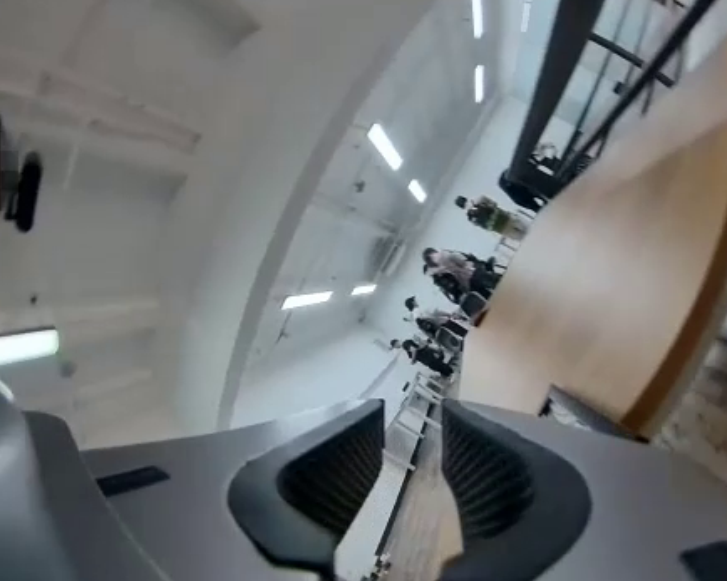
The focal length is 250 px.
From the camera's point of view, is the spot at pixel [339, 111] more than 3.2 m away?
no
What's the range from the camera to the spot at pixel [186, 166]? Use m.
Estimated at 2.13 m.
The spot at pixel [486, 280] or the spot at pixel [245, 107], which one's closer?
That would be the spot at pixel [245, 107].
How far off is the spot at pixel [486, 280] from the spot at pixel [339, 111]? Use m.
Just about 2.15 m.
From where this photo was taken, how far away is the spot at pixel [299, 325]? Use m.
5.30 m or so.
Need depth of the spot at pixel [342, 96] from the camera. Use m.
Around 1.56 m.
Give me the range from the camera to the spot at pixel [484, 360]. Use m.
0.78 m, roughly.
